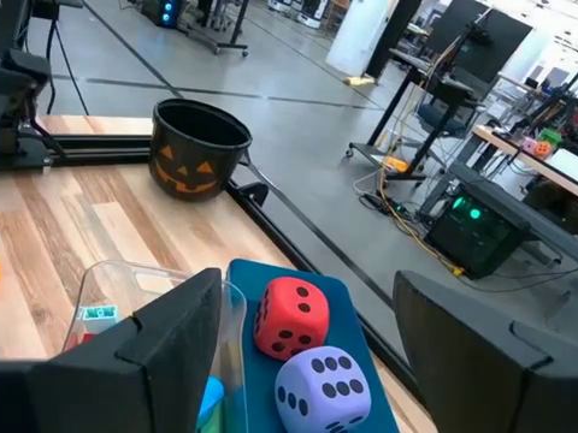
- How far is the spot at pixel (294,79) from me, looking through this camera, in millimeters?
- Approximately 5454 mm.
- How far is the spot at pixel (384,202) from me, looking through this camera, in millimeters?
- Approximately 3399 mm.
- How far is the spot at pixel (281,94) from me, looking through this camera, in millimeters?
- Approximately 4958 mm.
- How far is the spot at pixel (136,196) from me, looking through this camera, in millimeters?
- Approximately 675 mm.
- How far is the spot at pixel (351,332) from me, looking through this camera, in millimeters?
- Approximately 549 mm.
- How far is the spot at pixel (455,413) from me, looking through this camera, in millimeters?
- Approximately 78 mm.
